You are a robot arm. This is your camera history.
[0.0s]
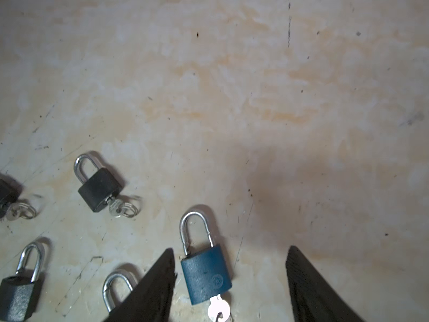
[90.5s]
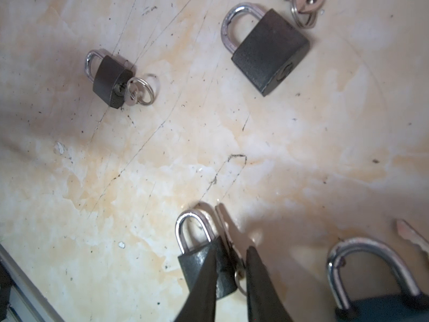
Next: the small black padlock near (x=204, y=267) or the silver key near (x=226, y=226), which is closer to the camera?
Of the small black padlock near (x=204, y=267) and the silver key near (x=226, y=226), the shallower in depth is the small black padlock.
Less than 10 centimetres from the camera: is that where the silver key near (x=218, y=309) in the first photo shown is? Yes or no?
No.
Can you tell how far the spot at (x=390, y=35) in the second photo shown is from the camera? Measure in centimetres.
Seen from the camera, the spot at (x=390, y=35) in the second photo shown lies at a depth of 7.5 centimetres.
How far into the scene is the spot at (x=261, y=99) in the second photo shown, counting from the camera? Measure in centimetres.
Looking through the camera, the spot at (x=261, y=99) in the second photo shown is about 10.3 centimetres away.
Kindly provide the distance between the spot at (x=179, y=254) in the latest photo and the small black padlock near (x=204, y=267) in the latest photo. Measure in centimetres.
Measured point to point, the spot at (x=179, y=254) in the latest photo and the small black padlock near (x=204, y=267) in the latest photo are 4.4 centimetres apart.
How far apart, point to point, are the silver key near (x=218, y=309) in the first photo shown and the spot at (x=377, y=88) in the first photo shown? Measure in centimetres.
The silver key near (x=218, y=309) in the first photo shown and the spot at (x=377, y=88) in the first photo shown sit about 26.9 centimetres from each other.
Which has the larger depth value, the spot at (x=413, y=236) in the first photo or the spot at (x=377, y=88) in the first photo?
Between the spot at (x=413, y=236) in the first photo and the spot at (x=377, y=88) in the first photo, the object deeper in the scene is the spot at (x=377, y=88) in the first photo.
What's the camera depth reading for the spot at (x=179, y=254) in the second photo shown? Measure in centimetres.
From the look of it, the spot at (x=179, y=254) in the second photo shown is 11.9 centimetres from the camera.
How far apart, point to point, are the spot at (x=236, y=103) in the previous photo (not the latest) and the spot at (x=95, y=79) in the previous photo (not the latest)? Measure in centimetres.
The Euclidean distance from the spot at (x=236, y=103) in the previous photo (not the latest) to the spot at (x=95, y=79) in the previous photo (not the latest) measures 17.4 centimetres.
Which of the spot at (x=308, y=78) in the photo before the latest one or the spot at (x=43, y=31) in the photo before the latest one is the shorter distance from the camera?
Of the spot at (x=308, y=78) in the photo before the latest one and the spot at (x=43, y=31) in the photo before the latest one, the lower depth value goes to the spot at (x=308, y=78) in the photo before the latest one.
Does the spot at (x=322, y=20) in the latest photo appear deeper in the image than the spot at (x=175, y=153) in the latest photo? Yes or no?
No.
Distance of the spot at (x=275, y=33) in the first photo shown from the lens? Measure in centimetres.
The spot at (x=275, y=33) in the first photo shown sits 21.3 centimetres from the camera.
